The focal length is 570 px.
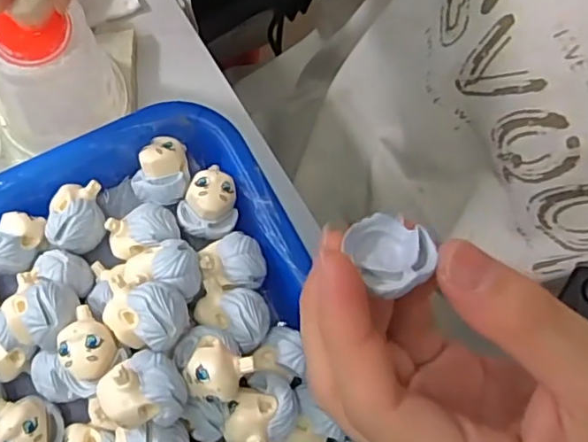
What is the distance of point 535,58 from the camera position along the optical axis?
22.7 cm

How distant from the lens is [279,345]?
218 mm

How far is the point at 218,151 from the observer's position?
0.778 ft

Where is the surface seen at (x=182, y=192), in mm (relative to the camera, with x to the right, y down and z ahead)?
(-46, -11, 229)

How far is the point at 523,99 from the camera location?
0.781 ft

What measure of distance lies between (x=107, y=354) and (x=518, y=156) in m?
0.181

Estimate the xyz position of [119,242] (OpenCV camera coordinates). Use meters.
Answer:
(-0.069, 0.009, 0.219)

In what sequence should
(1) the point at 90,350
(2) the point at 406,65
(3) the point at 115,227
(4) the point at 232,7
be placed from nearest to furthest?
(1) the point at 90,350 → (3) the point at 115,227 → (2) the point at 406,65 → (4) the point at 232,7

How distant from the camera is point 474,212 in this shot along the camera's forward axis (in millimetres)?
307

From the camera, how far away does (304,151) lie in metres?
0.367

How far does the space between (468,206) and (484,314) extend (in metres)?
0.158

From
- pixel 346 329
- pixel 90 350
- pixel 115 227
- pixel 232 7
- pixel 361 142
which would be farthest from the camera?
pixel 232 7

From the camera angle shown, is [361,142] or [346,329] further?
[361,142]

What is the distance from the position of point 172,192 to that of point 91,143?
0.040m

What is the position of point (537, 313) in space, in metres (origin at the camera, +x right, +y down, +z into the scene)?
(0.058, 0.022, 0.159)

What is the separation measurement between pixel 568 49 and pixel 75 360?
0.198 m

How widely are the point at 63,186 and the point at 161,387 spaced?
0.319 ft

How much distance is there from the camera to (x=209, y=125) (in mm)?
238

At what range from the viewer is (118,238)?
219 mm

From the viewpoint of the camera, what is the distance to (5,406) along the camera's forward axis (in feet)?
0.639

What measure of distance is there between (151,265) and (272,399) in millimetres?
63

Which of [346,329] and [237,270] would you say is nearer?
[346,329]

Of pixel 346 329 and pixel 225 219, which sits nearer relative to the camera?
pixel 346 329
